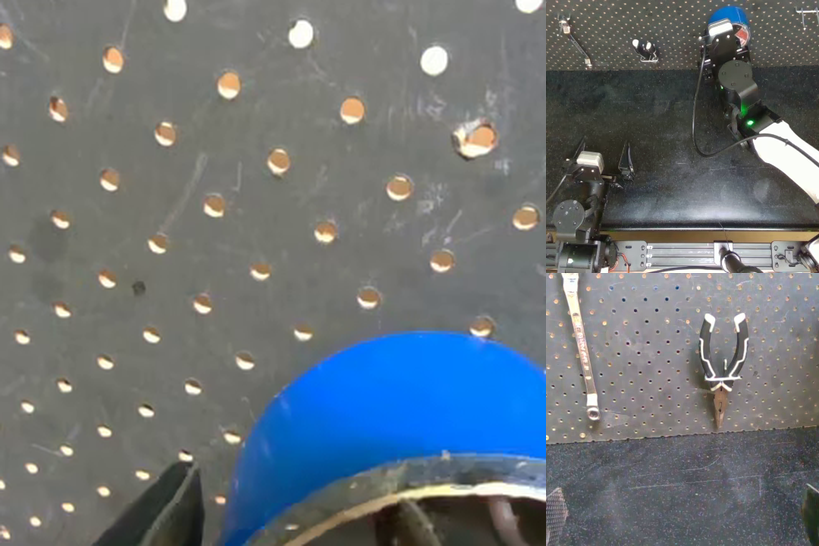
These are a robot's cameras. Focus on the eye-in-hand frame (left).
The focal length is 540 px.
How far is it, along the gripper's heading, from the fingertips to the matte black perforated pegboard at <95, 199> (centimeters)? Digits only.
5.6
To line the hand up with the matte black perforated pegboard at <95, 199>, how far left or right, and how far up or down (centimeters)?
left: 4.9 and up: 3.3
